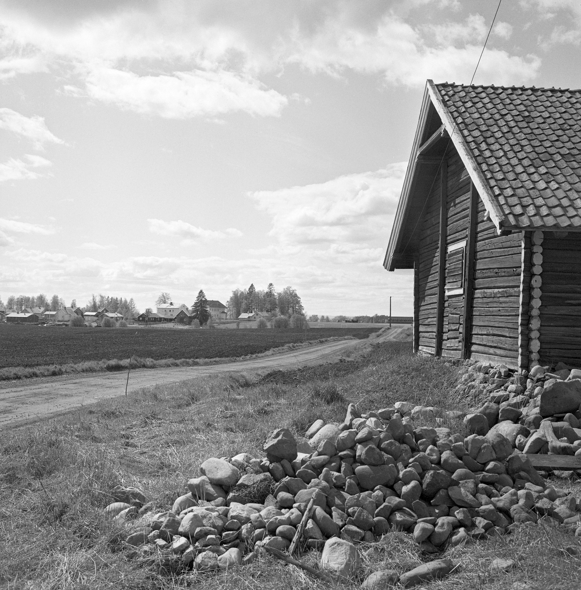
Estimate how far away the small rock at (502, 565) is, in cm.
412.1
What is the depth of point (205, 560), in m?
4.46
